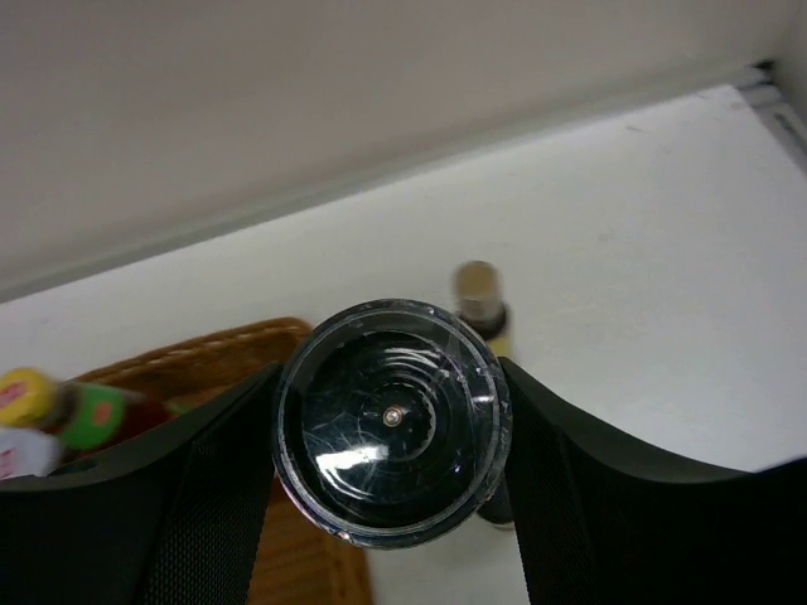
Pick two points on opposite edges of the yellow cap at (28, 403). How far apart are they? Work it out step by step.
True size ≈ 3.1 cm
Edges: (28, 368), (28, 425)
Apparent size = 425 − 368 = 57 px
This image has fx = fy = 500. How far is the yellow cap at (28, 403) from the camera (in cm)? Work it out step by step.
Depth = focal length × true size / apparent size = 500 × 3.1 / 57 = 27.2 cm
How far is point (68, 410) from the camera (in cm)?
28.7
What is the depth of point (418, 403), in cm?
12.9
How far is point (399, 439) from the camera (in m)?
0.13
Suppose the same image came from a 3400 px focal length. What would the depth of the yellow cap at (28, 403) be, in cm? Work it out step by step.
Depth = focal length × true size / apparent size = 3400 × 3.1 / 57 = 184.9 cm
